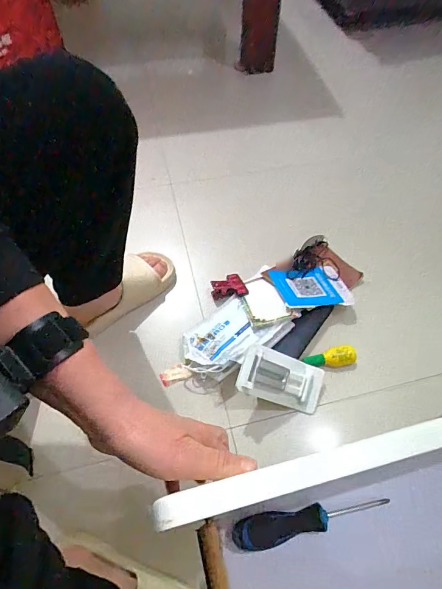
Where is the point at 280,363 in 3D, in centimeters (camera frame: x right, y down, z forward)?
(9.6, 11.2, 57.1)

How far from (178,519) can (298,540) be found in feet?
0.844

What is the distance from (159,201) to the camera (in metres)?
0.970

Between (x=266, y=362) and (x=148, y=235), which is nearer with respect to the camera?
(x=266, y=362)

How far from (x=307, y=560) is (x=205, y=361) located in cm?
31.0

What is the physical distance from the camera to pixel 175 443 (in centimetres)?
25.4

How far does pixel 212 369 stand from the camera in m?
0.606

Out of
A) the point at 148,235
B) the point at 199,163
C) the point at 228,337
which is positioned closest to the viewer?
the point at 228,337

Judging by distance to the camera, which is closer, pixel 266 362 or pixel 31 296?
pixel 31 296

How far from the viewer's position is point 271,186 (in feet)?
3.124

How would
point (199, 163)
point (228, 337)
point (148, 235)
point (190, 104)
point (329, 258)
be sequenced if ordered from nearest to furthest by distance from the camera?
point (228, 337)
point (329, 258)
point (199, 163)
point (148, 235)
point (190, 104)

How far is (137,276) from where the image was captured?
0.671 m

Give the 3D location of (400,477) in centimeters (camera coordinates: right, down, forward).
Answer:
(20.8, 21.3, 40.9)

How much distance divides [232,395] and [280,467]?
38.1 centimetres

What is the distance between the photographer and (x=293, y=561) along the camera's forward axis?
15.42 inches

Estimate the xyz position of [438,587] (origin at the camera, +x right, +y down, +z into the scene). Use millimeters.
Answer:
(221, 299, 359)

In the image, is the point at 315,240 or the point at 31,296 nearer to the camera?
the point at 31,296

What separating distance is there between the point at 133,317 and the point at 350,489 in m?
0.459

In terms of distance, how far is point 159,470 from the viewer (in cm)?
25.2

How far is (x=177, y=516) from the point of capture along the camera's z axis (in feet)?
0.725

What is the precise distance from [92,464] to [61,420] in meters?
0.086

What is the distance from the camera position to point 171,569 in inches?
19.29

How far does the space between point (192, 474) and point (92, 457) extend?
0.381m
